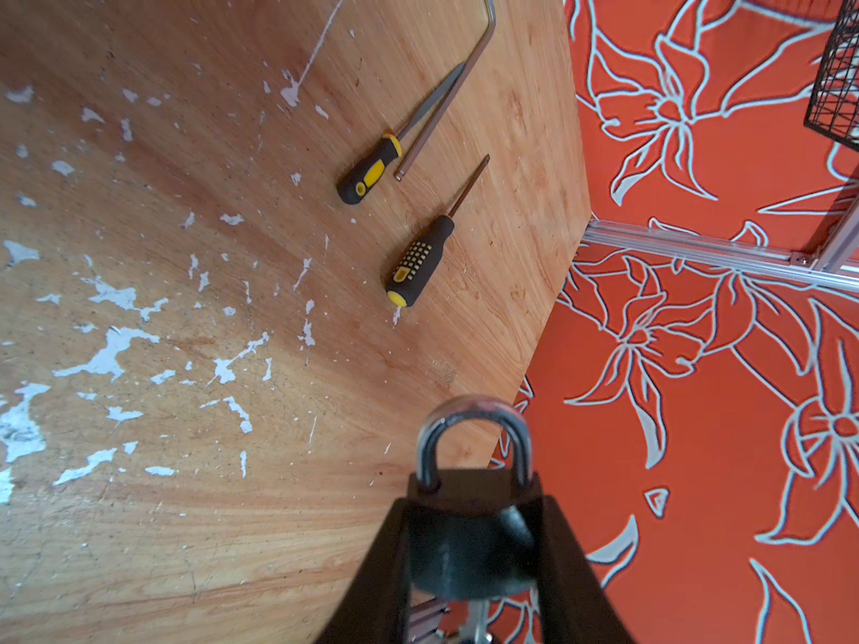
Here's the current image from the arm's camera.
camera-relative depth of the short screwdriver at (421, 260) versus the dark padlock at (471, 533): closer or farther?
farther
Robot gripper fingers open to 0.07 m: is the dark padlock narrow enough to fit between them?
yes
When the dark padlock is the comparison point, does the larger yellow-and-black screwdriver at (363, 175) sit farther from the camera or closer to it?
farther
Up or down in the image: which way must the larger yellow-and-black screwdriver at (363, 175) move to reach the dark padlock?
down
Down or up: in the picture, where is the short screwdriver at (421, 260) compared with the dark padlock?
up
